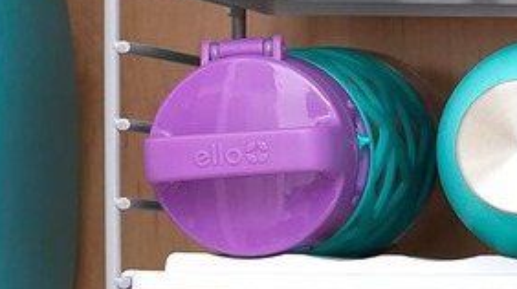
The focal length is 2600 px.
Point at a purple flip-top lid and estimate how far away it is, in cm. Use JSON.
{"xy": [257, 150], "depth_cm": 86.9}
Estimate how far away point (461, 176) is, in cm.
88.0
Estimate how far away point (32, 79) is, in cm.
102.4
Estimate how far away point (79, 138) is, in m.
1.080
